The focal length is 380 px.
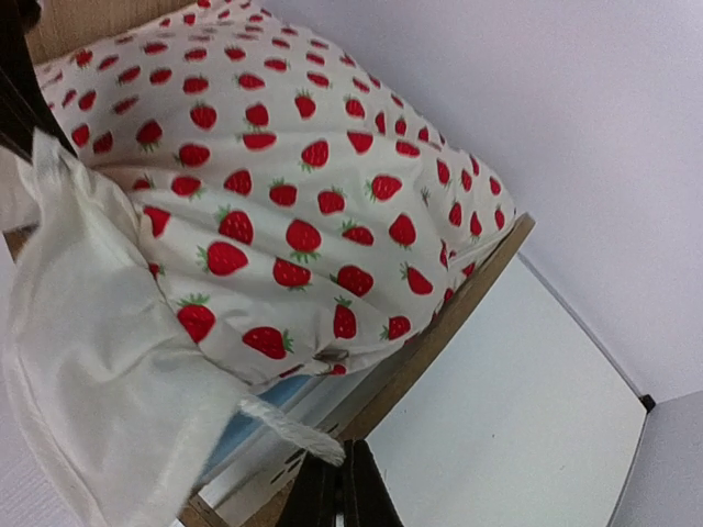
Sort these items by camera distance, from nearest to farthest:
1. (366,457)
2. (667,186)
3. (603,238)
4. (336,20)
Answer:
1. (366,457)
2. (667,186)
3. (603,238)
4. (336,20)

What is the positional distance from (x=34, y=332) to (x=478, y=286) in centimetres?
26.0

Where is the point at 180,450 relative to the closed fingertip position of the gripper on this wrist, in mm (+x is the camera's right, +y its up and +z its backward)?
(-49, -5, -5)

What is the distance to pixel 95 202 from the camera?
0.136 metres

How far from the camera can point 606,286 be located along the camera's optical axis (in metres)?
0.452

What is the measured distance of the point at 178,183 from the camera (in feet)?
0.552

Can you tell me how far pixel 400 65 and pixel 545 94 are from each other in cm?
21.0

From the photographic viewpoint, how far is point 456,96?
1.508 feet

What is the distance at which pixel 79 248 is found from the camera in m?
0.131

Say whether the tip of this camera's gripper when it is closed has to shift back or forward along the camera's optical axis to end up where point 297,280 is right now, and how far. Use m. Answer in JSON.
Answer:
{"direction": "forward", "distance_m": 0.066}

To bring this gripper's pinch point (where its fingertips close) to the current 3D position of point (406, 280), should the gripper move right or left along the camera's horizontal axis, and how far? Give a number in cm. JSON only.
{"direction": "right", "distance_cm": 3.4}

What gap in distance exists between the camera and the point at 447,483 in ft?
1.078

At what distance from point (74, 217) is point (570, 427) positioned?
0.539 metres

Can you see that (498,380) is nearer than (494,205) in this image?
No

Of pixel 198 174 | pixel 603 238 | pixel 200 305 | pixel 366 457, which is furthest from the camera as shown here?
pixel 603 238

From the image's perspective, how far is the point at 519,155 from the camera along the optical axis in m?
0.447

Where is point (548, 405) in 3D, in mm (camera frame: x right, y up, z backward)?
(257, -177, -403)

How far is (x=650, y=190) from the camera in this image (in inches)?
13.49

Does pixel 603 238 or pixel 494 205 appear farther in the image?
pixel 603 238

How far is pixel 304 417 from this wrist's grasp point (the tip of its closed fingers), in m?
0.156

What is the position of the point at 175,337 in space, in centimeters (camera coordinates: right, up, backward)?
(-5.9, -2.6, -12.2)

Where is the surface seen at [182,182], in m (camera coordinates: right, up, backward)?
(-0.078, 0.039, -0.169)

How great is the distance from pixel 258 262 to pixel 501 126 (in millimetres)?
415

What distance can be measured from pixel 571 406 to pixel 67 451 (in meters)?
0.523

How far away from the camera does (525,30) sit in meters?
0.346

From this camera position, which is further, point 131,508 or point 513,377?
point 513,377

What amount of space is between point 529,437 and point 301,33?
489 mm
